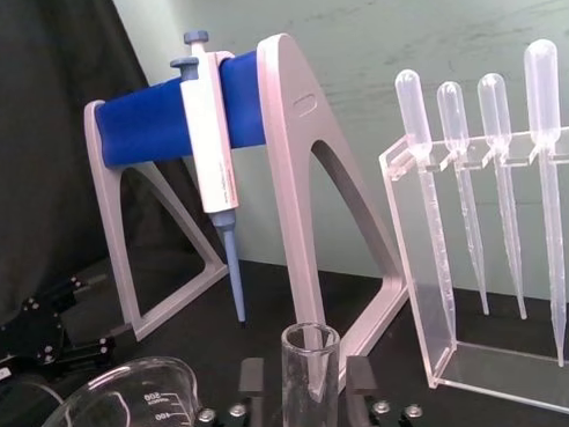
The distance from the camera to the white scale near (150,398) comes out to 289 millimeters.
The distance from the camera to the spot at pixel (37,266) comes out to 785 millimeters.
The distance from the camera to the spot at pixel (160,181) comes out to 571 millimeters.
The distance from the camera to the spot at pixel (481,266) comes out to 309 millimeters.
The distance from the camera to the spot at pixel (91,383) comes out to 273 millimeters.
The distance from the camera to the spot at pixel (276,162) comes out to 334 millimeters.
